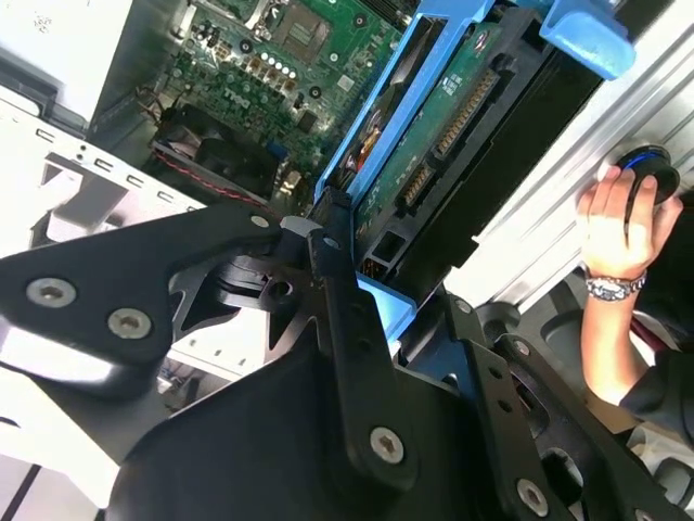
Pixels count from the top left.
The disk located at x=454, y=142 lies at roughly 4.5 inches from the camera.
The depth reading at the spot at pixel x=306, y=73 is 15.9 inches.
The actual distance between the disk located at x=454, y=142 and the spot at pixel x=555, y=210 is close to 18.6 inches.
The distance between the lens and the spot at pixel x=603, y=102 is 17.8 inches.
